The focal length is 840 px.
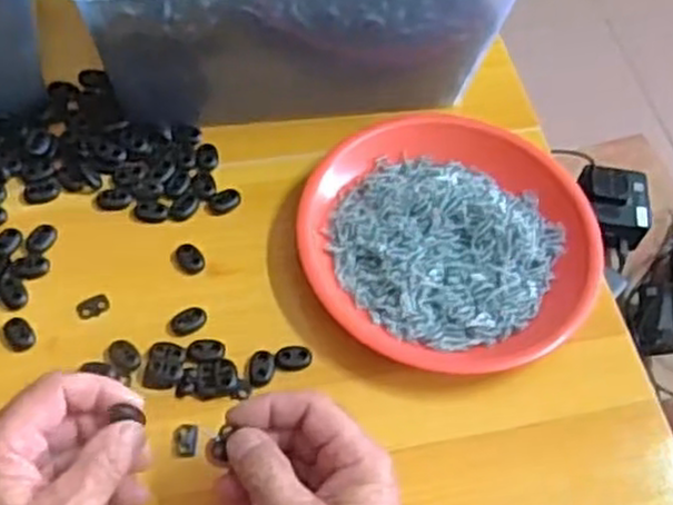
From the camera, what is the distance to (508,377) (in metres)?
0.504

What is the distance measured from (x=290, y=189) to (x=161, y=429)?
18.6 centimetres

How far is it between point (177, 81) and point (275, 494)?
319 millimetres

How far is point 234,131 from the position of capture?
0.600 meters

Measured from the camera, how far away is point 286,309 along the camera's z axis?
53.1cm

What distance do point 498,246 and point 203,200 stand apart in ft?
0.651

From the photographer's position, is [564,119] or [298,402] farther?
[564,119]

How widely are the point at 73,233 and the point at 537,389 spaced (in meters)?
0.308

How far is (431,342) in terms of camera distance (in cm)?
51.0

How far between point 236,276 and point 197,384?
79 millimetres

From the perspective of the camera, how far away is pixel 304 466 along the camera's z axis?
439 mm

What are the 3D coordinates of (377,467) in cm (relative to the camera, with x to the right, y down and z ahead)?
(2.0, 10.6, 41.2)

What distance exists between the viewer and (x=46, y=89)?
0.597 meters

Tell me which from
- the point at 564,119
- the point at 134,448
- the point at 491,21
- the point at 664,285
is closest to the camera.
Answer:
the point at 134,448

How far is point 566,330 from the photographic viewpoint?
1.695 feet

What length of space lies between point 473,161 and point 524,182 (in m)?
0.039

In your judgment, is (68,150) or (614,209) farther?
(614,209)

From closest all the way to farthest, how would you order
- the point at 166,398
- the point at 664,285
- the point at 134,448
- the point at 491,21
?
the point at 134,448
the point at 166,398
the point at 491,21
the point at 664,285

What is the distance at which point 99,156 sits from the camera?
577 millimetres

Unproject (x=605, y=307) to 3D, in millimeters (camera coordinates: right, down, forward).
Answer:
(172, 35, 530)

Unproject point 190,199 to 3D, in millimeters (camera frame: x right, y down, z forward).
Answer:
(-97, -35, 569)

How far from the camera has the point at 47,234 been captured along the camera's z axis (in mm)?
546

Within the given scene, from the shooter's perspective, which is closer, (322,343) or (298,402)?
(298,402)
